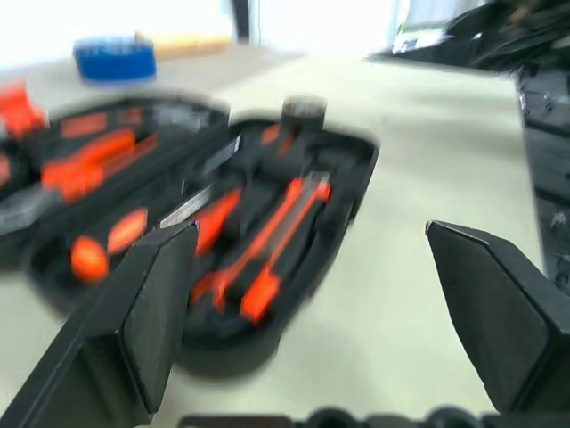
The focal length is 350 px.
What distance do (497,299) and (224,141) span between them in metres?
0.265

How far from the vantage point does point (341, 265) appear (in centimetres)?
21.2

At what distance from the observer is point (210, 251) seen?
201 millimetres

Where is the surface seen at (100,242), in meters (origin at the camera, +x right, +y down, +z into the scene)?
(-0.099, 0.015, 0.188)

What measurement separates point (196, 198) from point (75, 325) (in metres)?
0.173

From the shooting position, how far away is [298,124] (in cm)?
32.8

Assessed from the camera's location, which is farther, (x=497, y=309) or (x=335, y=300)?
(x=335, y=300)

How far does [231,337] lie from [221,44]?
70.3cm

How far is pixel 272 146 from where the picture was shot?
0.295 metres

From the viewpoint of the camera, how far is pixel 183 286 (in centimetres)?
9.2

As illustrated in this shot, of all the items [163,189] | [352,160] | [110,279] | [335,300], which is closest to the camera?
[110,279]

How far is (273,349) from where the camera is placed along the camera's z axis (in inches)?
6.03

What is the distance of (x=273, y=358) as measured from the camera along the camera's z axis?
15.9 centimetres

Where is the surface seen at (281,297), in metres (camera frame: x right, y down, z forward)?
(-0.001, 0.039, 0.166)

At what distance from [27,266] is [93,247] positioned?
0.096ft

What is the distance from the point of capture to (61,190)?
224mm

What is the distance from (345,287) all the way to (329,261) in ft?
0.068

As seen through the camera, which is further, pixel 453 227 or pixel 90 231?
pixel 90 231

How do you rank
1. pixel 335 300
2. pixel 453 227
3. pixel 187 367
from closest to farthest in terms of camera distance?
pixel 453 227
pixel 187 367
pixel 335 300

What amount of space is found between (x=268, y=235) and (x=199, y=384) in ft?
0.282

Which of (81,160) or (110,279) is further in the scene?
(81,160)

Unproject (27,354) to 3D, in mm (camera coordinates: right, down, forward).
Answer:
(-116, 63, 156)

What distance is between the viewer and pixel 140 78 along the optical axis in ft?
1.695
